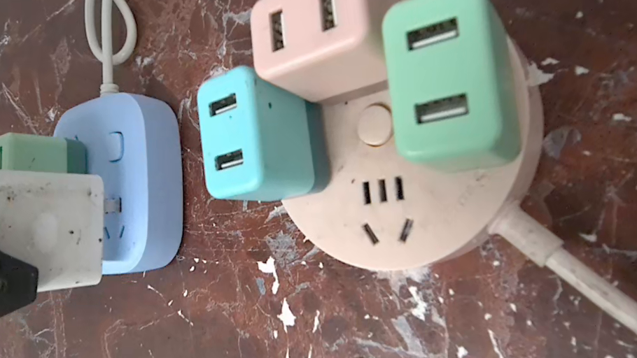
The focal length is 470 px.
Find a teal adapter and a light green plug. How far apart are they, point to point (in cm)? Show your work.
Teal adapter: pixel (266, 160), depth ≈ 15.5 cm
Light green plug: pixel (14, 151), depth ≈ 25.5 cm
Difference across the image ≈ 13.5 cm
Depth difference = 25.5 − 15.5 = 10.0 cm
Distance = √(difference across the image² + depth difference²) = √(13.5² + 10.0²) = 16.8 cm
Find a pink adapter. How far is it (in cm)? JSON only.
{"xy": [317, 43], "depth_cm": 13.9}
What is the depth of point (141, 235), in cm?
25.6
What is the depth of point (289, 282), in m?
0.232
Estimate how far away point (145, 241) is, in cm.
25.4
